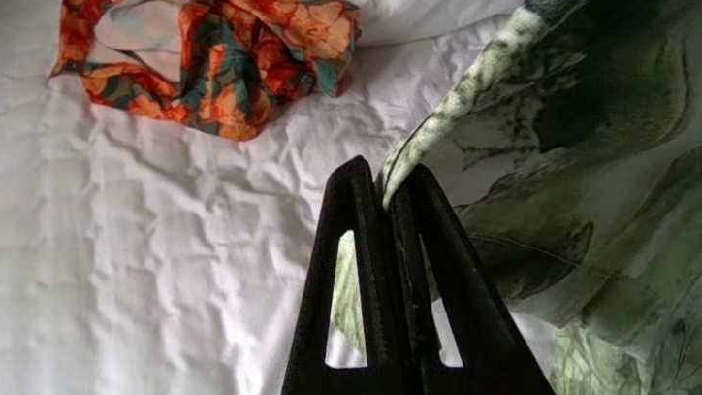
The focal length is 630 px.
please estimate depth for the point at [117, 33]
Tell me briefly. The z-distance from the camera to the point at [117, 33] is 877 mm.
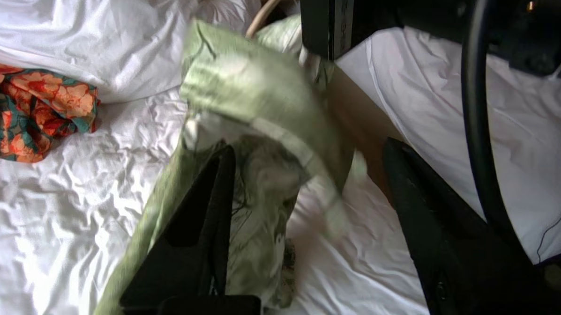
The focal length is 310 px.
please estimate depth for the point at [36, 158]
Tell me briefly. The z-distance from the camera to the point at [36, 158] is 706 mm.
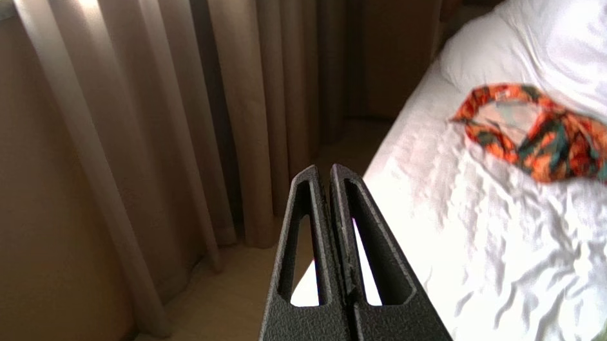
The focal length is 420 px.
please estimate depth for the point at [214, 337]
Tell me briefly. The z-distance from the camera to the point at [214, 337] is 1348 mm.
